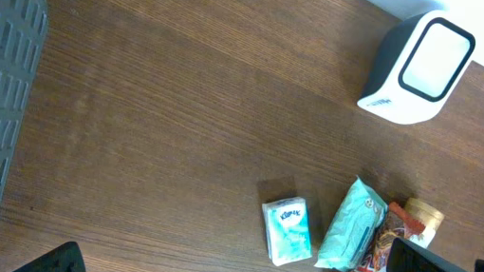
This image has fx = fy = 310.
How wide does the teal packet near 361,214 measure?
1. 2.4 cm
2. 3.6 cm
3. 5.3 cm
4. 1.7 cm
Answer:
3
camera to the teal packet near 361,214 distance pls
1. 40.0 cm
2. 19.4 cm
Answer:
1
Tell me the actual length of the teal packet near 361,214.
1. 11.5 cm
2. 53.7 cm
3. 24.8 cm
4. 116.3 cm
Answer:
1
